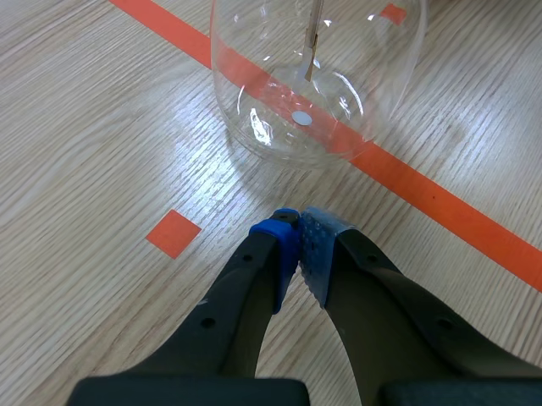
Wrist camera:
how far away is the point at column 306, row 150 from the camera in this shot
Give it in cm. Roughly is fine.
19 cm.
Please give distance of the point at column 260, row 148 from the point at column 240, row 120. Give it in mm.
22 mm or so.
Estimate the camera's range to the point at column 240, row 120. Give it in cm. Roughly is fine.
19 cm.
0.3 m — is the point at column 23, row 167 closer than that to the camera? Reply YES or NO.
YES.
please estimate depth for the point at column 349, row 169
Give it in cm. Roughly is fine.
I'd estimate 18 cm.
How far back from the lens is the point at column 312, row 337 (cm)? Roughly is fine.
It's roughly 15 cm from the lens.
